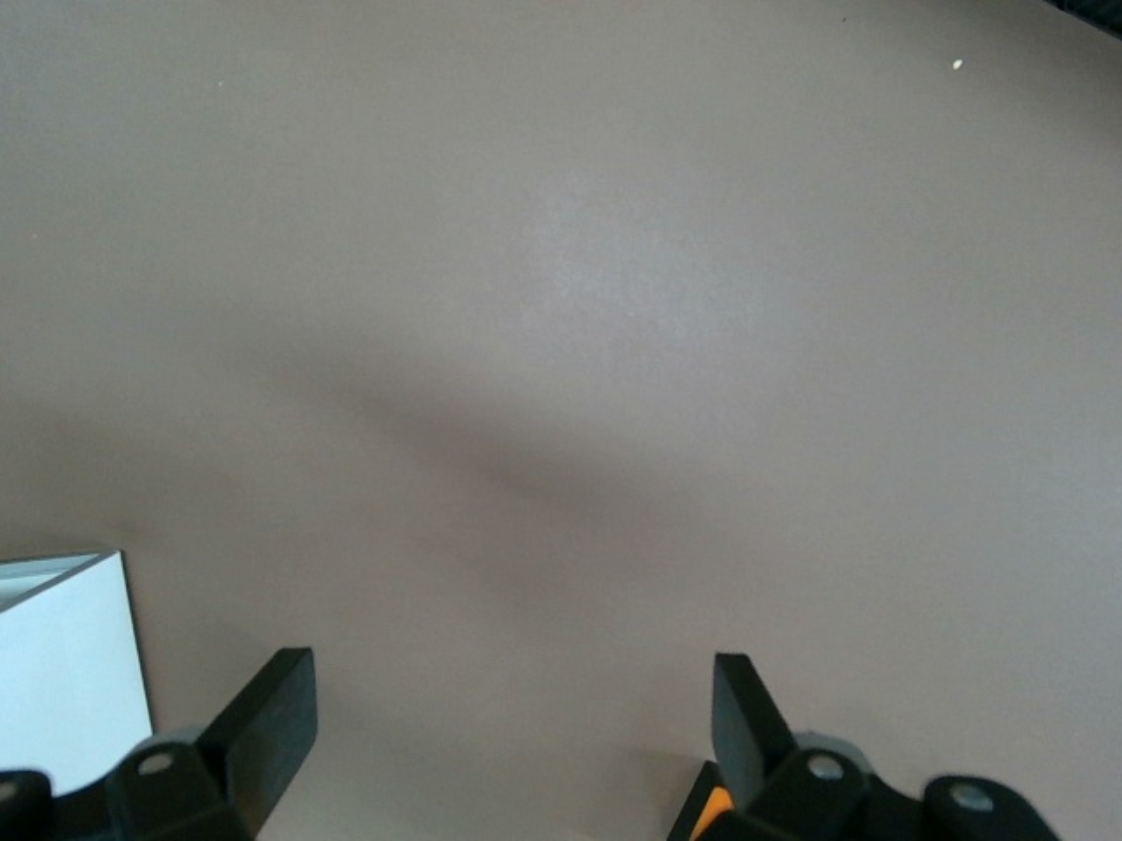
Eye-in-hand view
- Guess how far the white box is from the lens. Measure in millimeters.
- I'd say 439mm.
